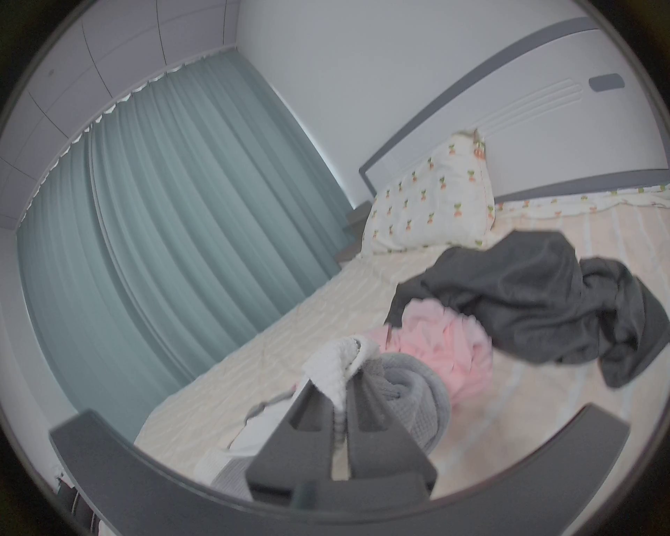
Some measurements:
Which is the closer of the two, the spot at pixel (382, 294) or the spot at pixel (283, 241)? The spot at pixel (382, 294)
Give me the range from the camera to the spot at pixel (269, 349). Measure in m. 0.618 metres
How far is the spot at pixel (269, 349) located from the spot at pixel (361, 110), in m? 1.204 metres
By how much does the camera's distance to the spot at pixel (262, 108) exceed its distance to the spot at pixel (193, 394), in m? 0.527 metres
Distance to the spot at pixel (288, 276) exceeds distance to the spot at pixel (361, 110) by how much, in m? 0.420 metres
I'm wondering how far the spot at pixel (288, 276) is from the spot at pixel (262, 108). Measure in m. 1.386 metres
